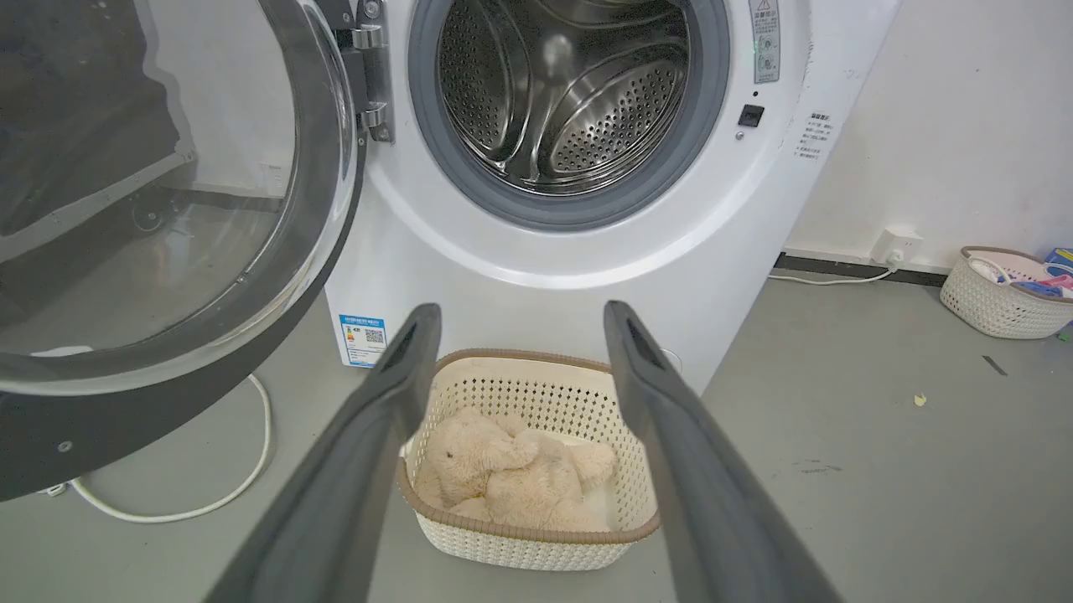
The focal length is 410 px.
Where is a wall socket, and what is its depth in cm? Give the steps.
Position in the image: (899, 239)
Edge pixels: (881, 264), (911, 228)
Size in pixels = √((911 − 881)² + (264 − 228)²) = 47 px
Physical size ≈ 12.6 cm
Distance = focal length × physical size ÷ size in pixels = 410 × 12.6 ÷ 47 = 109.9 cm
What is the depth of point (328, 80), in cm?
28.5
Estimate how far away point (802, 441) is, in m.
0.693
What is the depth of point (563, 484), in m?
0.481
